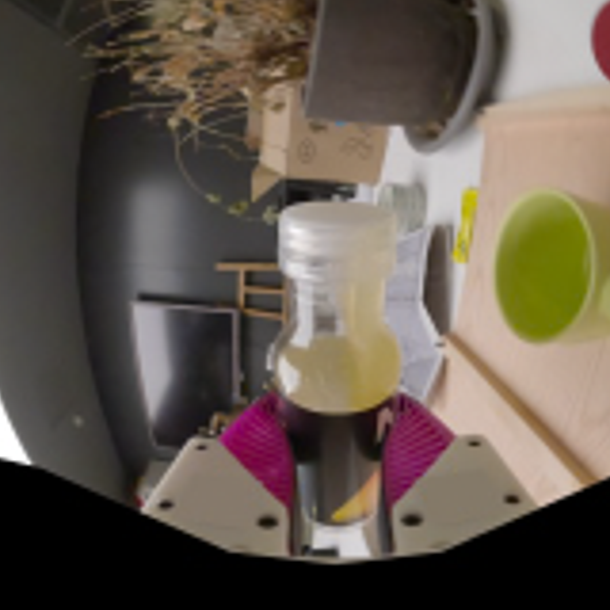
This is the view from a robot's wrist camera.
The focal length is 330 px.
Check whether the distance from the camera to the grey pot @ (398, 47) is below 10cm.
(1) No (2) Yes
1
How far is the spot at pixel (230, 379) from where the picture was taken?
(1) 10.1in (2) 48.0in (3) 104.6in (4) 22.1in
3
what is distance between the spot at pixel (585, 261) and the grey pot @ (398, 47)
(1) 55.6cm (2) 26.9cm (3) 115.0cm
2
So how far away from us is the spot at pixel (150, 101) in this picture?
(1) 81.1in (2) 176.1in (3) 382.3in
1
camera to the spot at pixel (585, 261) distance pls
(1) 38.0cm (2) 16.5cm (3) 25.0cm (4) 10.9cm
2
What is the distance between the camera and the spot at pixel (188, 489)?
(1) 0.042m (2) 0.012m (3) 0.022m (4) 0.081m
4
